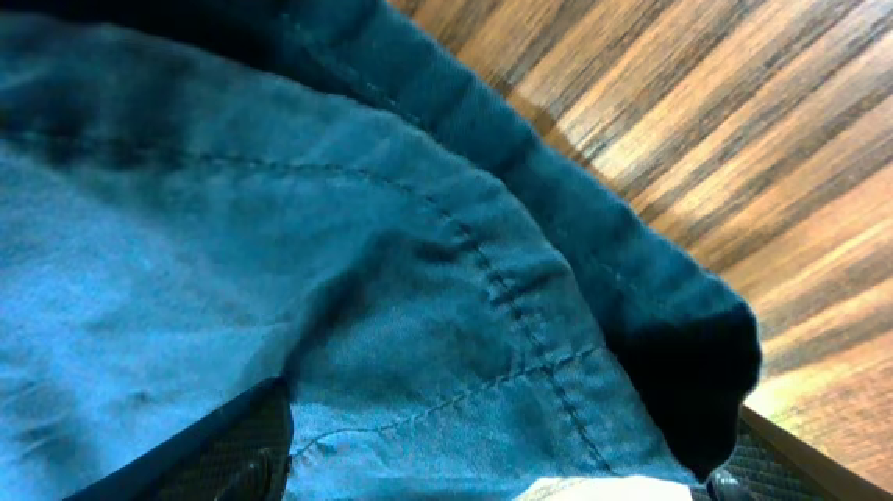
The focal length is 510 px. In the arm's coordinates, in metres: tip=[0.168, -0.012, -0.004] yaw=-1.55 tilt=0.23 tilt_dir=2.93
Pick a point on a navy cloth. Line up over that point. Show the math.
Navy cloth: at (292, 211)
Going straight down, the gripper lands at: (493, 404)
Offset right in the image: about -0.030 m
Offset up in the image: about 0.041 m
Image right, in the arm's axes = (cos(yaw), sin(yaw)) = (cos(-1.55), sin(-1.55)) = (0.021, -1.000)
Image up, in the arm's axes = (-sin(yaw), cos(yaw)) = (1.000, 0.021)
Move = offset right * image right + offset up * image up = -0.030 * (0.021, -1.000) + 0.041 * (1.000, 0.021) = (0.040, 0.031) m
Target = tip + move = (0.168, -0.012) + (0.040, 0.031) = (0.208, 0.019) m
Length of the move = sqrt(0.040^2 + 0.031^2) = 0.051 m
Lined up to begin with (within 0.02 m)? 0.051 >= 0.02, so no
